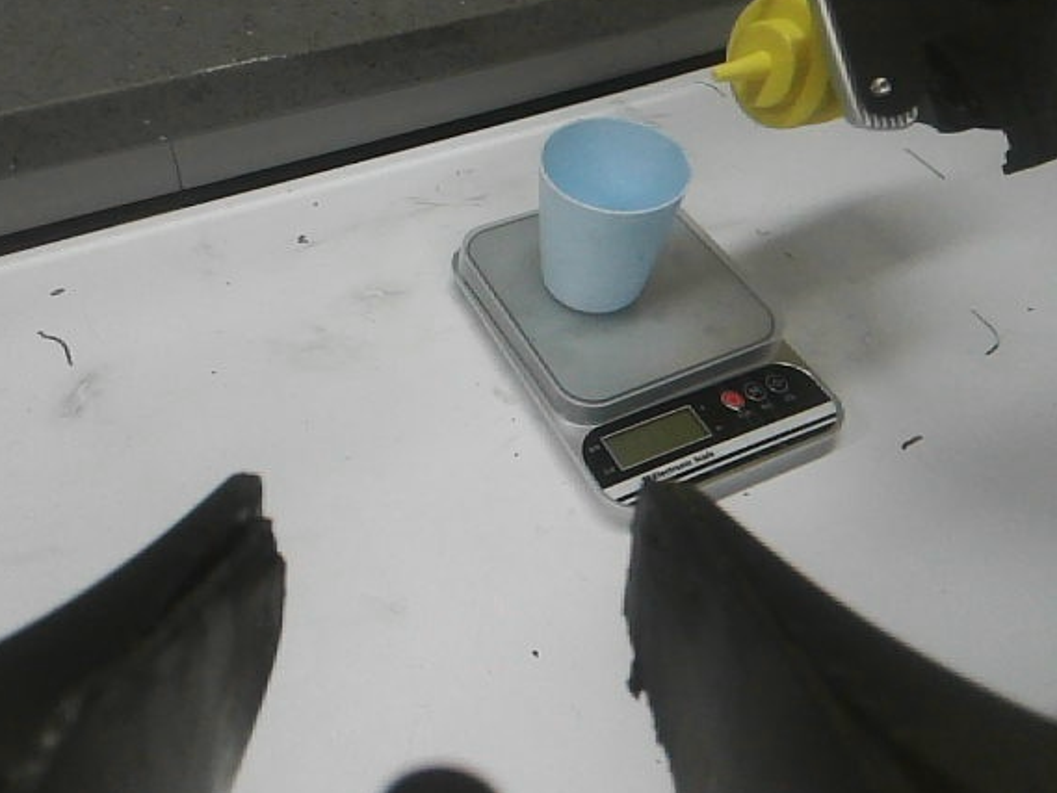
Need the farther of the bottle at (773, 67) and the scale at (688, 327) from the camera. Answer: the scale
How wide does the hand have to open to take the cup at (613, 216), in cm? Roughly is fine. Answer: 7 centimeters
Okay, and how long is the cup at (613, 216), in cm? Roughly is fine. Answer: 10 centimeters
what is distance between the scale at (688, 327) and the cup at (613, 216)
(Unit: cm) Roughly is fine. Answer: 10 centimeters
From where this photo was taken, how far away is the cup at (613, 216), in cm? Roughly is fine. Answer: 43 centimeters
